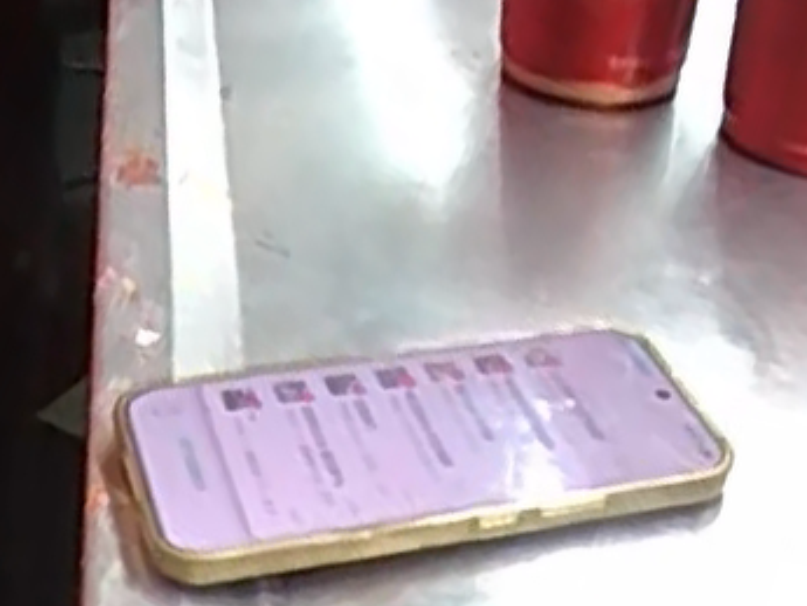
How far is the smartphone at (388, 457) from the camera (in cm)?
42.6
